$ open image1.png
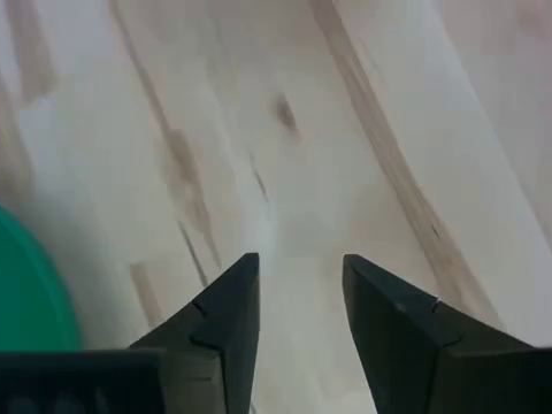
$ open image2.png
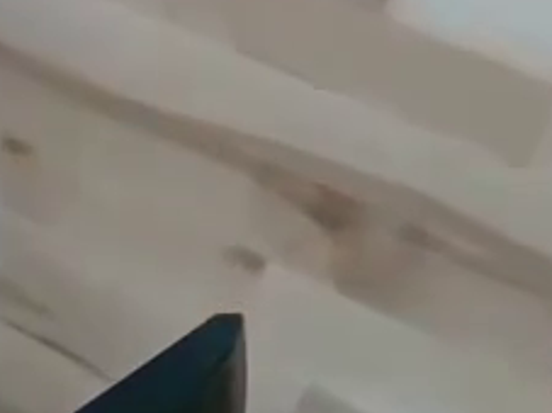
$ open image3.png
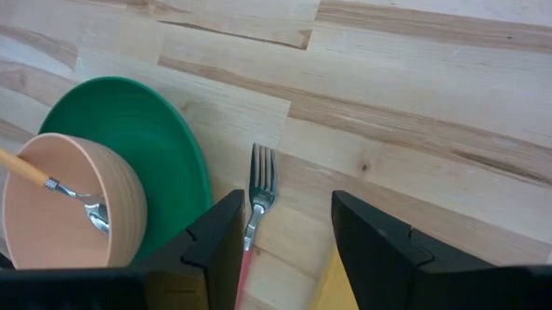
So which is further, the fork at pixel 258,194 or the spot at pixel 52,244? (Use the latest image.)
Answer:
The spot at pixel 52,244.
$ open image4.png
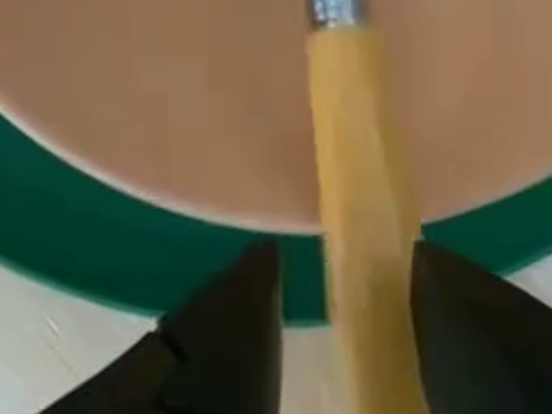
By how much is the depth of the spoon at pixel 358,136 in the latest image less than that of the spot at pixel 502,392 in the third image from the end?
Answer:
8.2 in.
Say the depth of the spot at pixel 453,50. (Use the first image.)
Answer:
7.5 in.
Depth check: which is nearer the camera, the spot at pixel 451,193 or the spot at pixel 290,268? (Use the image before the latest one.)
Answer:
The spot at pixel 451,193.
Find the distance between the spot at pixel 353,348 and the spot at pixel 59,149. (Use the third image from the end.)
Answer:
7.4 in.
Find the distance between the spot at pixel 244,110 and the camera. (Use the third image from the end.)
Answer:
16.1 in.
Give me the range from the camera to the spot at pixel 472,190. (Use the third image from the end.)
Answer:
14.6 in.
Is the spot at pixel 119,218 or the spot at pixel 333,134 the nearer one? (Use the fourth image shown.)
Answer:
The spot at pixel 333,134.
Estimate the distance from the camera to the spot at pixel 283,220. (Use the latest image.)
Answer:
6.1 in.
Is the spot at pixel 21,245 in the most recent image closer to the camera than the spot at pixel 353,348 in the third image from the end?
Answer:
Yes.
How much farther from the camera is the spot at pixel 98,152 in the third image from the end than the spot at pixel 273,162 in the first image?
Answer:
8.4 in.
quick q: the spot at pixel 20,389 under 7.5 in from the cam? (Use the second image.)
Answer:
No.
